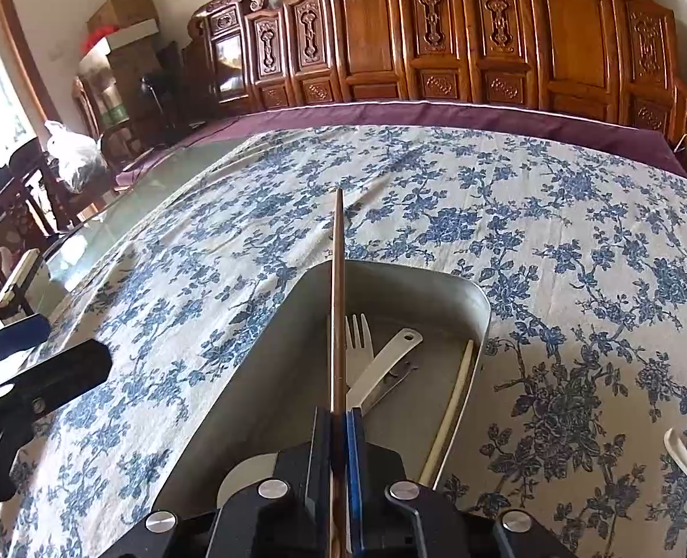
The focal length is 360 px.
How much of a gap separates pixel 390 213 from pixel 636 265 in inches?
10.07

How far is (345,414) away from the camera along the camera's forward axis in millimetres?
116

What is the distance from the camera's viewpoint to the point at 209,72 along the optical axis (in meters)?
1.496

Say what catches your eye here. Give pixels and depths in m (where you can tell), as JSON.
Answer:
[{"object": "white spoon", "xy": [387, 359], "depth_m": 0.220}, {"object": "dark wooden chopstick", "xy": [338, 310]}, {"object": "pale chopstick", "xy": [453, 404], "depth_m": 0.197}, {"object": "metal tray", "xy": [246, 380], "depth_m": 0.193}, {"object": "white fork", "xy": [360, 345], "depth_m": 0.232}]

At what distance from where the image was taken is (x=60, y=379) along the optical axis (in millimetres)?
94

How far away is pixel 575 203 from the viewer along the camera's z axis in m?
0.332

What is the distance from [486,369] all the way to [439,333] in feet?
0.133

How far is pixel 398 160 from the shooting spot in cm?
46.3

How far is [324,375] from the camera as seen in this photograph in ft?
0.774

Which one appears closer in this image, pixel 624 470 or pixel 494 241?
pixel 624 470

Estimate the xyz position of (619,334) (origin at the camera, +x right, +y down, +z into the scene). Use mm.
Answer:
(205, 32, 207)

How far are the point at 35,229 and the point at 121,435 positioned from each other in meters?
1.251

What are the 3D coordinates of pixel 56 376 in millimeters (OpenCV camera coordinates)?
(-101, 30, 93)

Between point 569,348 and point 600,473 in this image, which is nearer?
point 600,473

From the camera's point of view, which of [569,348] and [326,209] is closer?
[569,348]

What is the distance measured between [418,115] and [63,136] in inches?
67.99

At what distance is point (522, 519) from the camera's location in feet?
0.199

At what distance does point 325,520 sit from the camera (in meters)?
0.067
